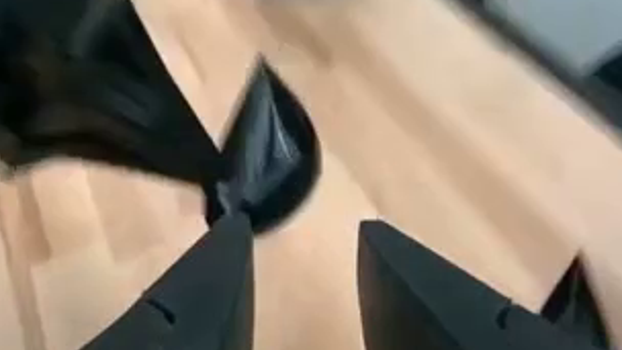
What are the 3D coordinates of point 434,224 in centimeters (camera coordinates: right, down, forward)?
(6.2, 2.4, 34.7)

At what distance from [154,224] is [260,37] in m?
0.17

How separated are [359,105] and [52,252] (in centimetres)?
19.8

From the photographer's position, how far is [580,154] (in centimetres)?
36.9

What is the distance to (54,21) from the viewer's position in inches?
6.45

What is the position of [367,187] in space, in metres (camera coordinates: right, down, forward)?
(0.030, 0.006, 0.367)

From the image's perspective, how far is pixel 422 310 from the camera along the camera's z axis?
7.7cm

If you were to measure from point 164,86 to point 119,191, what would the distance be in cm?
15.7

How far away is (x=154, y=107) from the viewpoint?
23.4cm

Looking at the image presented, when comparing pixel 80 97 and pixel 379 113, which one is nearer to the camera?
pixel 80 97

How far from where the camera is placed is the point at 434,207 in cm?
35.4

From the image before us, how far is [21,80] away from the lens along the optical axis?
21.1 centimetres

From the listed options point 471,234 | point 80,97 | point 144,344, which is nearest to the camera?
point 144,344

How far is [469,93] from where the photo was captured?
1.336 feet

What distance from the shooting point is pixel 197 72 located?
17.48 inches

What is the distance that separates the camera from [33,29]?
0.545 ft

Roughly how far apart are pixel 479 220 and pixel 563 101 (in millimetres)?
102

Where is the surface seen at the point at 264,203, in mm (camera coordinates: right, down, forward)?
(-16, 10, 229)

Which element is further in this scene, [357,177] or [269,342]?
[357,177]

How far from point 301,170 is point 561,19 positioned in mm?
1682

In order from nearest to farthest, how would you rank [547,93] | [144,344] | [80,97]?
[144,344]
[80,97]
[547,93]

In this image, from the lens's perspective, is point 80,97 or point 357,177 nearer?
point 80,97

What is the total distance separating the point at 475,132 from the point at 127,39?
223 mm
